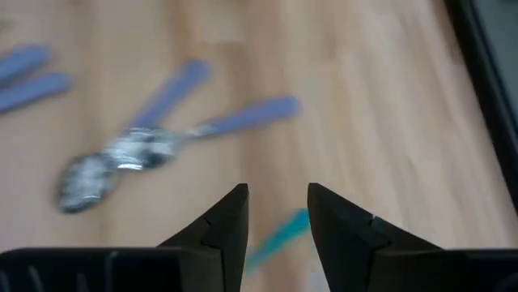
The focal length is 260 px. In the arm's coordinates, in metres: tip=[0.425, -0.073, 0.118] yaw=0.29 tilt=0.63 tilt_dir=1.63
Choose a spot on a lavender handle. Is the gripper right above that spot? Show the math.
Lavender handle: at (180, 84)
Where the gripper would land: (246, 204)
Error right in the image ≈ -0.061 m
Error up in the image ≈ 0.103 m
Image right, in the arm's axes = (cos(yaw), sin(yaw)) = (cos(0.29), sin(0.29)) = (0.958, 0.286)
Image up, in the arm's axes = (-sin(yaw), cos(yaw)) = (-0.286, 0.958)
Move = error right · image right + error up · image up = -0.061 · (0.958, 0.286) + 0.103 · (-0.286, 0.958) = (-0.088, 0.081) m
Goal = tip + move = (0.425, -0.073) + (-0.088, 0.081) = (0.337, 0.008) m
Distance to move = √((-0.088)² + 0.081²) = 0.120 m
Lined up (within 0.02 m)? 0.120 ≥ 0.02, so no
